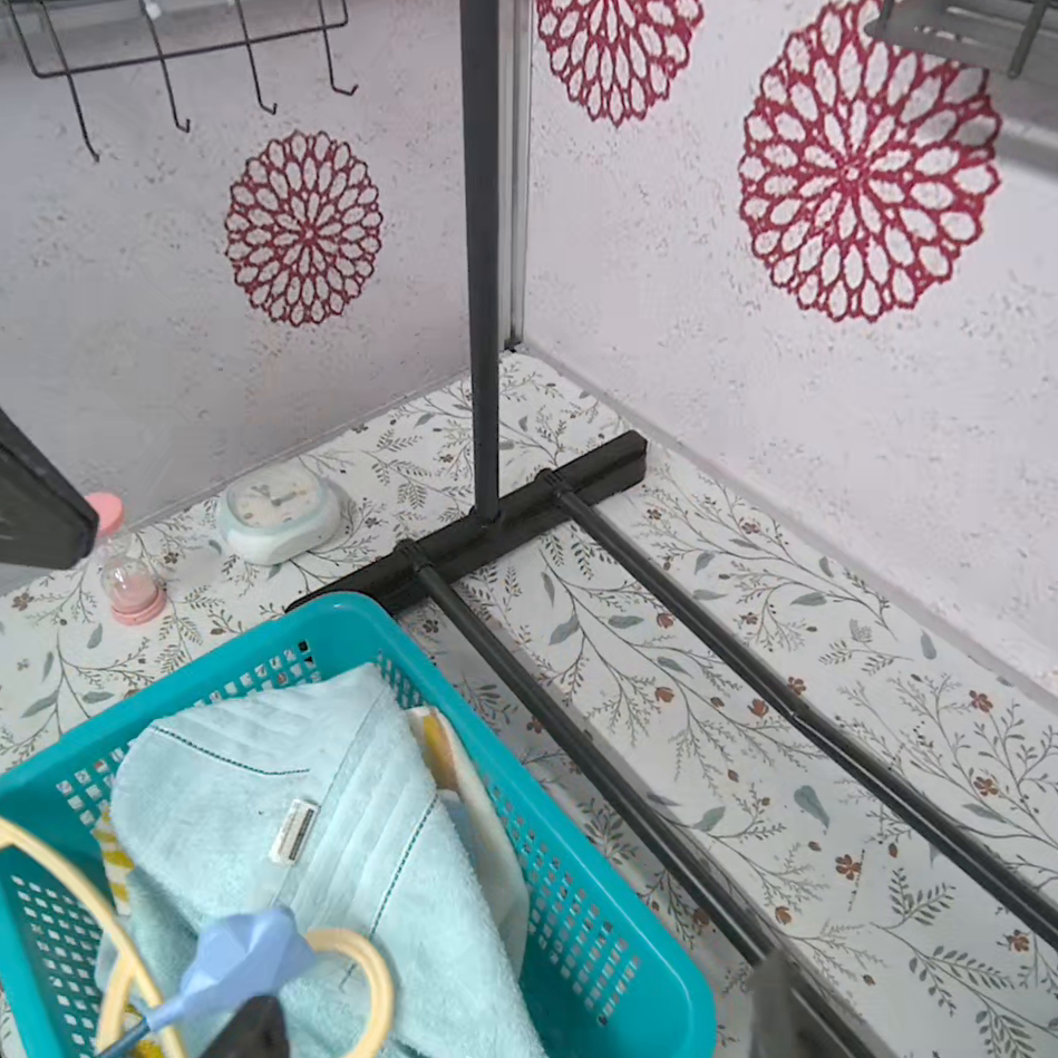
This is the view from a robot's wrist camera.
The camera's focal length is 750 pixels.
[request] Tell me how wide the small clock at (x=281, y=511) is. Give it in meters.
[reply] About 0.109 m
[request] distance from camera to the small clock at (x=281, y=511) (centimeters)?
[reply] About 68.9 cm
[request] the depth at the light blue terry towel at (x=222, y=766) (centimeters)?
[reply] About 44.5 cm
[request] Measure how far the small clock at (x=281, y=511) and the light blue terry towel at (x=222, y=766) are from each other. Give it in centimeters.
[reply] About 30.2 cm
